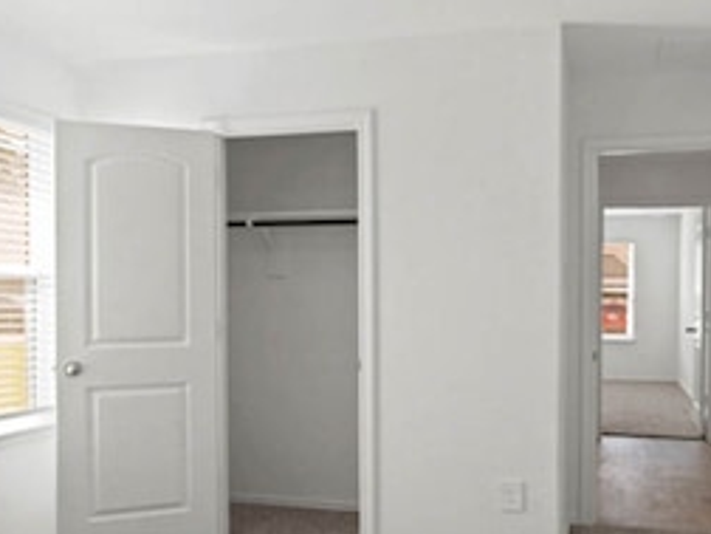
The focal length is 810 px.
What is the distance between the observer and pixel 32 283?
405 cm

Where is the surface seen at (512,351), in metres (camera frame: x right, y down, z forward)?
(0.69, 0.37, 3.53)

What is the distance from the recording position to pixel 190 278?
3883 mm

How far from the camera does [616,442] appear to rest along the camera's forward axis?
274 inches

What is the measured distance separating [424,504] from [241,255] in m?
1.95

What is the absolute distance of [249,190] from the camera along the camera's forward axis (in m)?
4.82

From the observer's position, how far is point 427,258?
3.65 m

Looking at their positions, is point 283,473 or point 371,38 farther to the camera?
point 283,473

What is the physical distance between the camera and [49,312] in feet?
13.5

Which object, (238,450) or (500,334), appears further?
(238,450)

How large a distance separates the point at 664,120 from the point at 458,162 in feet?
4.43

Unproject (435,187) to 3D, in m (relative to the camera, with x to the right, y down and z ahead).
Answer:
(0.36, -0.35, 3.64)

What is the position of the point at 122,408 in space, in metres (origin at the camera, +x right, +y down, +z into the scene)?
(-1.08, 0.66, 3.75)

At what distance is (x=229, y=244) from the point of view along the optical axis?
4875 mm

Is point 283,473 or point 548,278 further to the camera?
point 283,473

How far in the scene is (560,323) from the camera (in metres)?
3.50

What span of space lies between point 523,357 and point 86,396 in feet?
6.49

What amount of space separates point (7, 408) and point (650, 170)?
5165 millimetres

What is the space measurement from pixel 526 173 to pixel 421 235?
0.53 m

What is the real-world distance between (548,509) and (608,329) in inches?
330

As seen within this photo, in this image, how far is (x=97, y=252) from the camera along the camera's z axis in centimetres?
373
